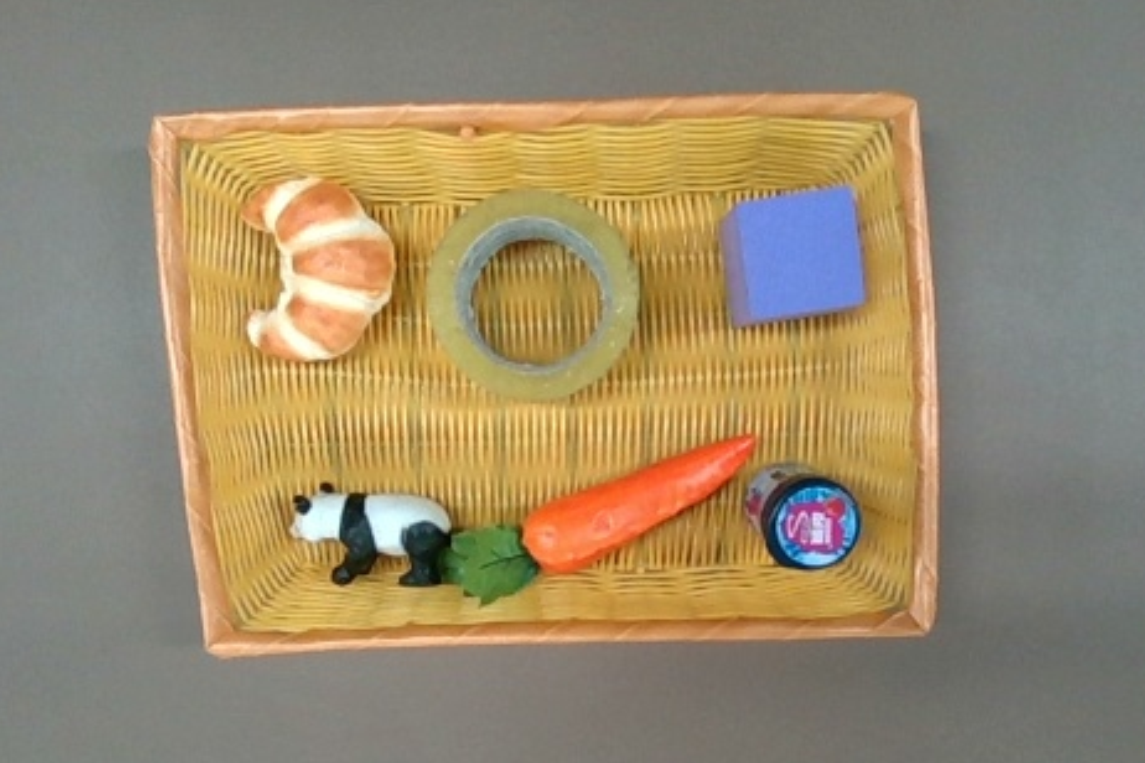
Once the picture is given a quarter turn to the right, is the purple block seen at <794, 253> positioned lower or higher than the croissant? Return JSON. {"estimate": "lower"}
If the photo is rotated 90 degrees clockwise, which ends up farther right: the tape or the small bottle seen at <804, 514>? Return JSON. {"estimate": "the tape"}
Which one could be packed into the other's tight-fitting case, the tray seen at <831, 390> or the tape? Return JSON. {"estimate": "the tape"}
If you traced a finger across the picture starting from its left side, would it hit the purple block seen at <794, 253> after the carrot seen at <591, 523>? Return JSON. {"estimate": "yes"}
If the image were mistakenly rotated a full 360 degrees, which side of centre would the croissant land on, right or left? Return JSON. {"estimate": "left"}
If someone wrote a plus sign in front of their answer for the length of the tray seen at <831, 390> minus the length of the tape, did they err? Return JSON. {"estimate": "no"}
